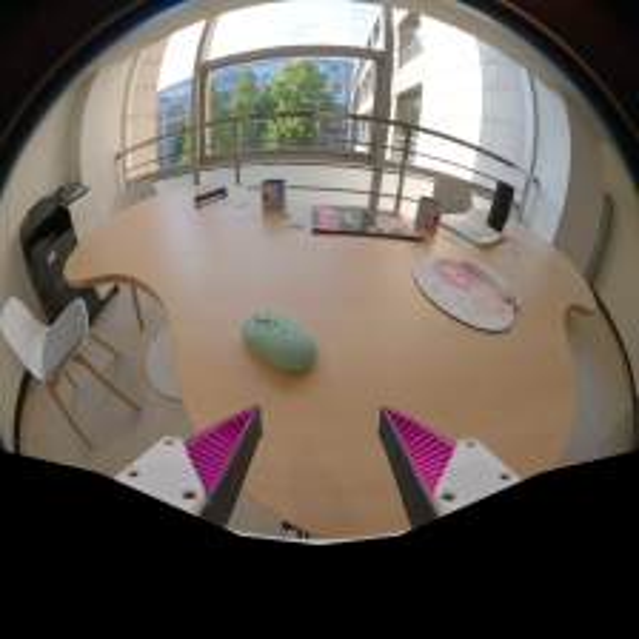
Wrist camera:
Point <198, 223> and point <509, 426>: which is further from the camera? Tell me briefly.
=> Checking point <198, 223> against point <509, 426>, the farther from the camera turns out to be point <198, 223>.
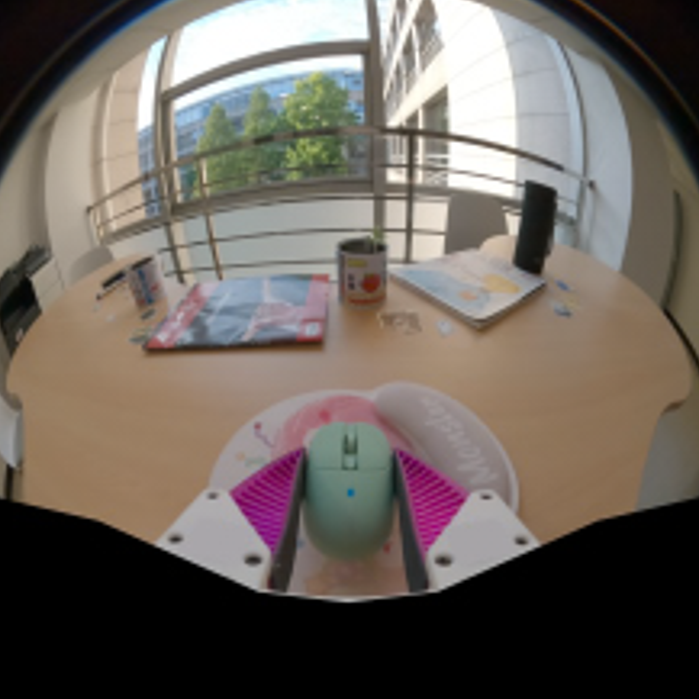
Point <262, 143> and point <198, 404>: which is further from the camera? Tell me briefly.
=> Checking point <262, 143> against point <198, 404>, the farther from the camera turns out to be point <262, 143>.
